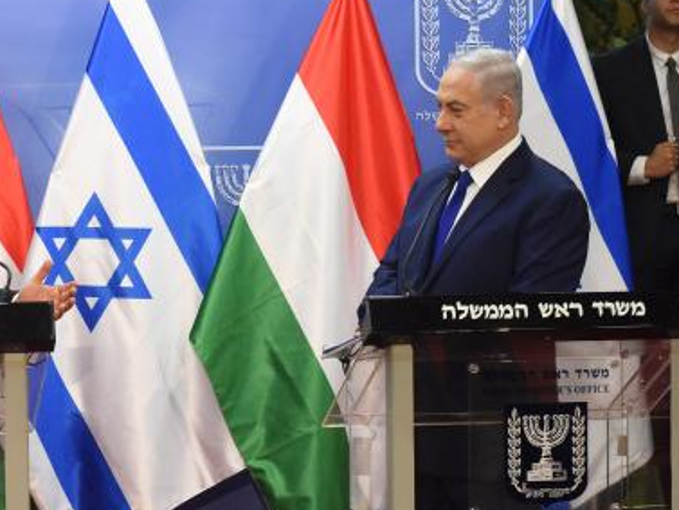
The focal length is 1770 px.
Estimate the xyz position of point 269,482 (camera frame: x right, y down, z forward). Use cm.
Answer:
(-20, 64, 502)

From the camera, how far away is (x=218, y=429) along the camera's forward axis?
5058 mm

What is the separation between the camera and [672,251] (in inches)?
222

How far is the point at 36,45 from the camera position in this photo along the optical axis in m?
5.16

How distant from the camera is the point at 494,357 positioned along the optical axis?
3.23 meters

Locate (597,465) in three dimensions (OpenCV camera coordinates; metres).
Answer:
(0.46, 0.38, 3.23)

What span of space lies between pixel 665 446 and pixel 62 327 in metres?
2.15

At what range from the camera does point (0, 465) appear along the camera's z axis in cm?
317

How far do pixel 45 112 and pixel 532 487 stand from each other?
2.46 metres

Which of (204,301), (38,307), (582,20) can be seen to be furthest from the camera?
(582,20)

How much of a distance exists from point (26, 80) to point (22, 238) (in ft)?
1.69

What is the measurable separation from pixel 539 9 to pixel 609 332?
2.33 m

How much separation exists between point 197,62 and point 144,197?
1.73ft

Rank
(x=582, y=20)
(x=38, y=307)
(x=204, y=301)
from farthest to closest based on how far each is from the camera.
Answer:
(x=582, y=20) > (x=204, y=301) > (x=38, y=307)

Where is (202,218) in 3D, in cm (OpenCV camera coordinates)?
(-39, -10, 502)

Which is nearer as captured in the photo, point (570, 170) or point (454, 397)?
point (454, 397)

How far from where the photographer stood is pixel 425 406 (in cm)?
328

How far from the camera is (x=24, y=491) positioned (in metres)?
3.16

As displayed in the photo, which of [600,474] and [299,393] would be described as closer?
[600,474]

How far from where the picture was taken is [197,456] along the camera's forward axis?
5.05 metres

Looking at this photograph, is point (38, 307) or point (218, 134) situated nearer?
point (38, 307)

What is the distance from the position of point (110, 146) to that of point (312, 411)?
3.09ft

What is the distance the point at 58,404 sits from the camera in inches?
195
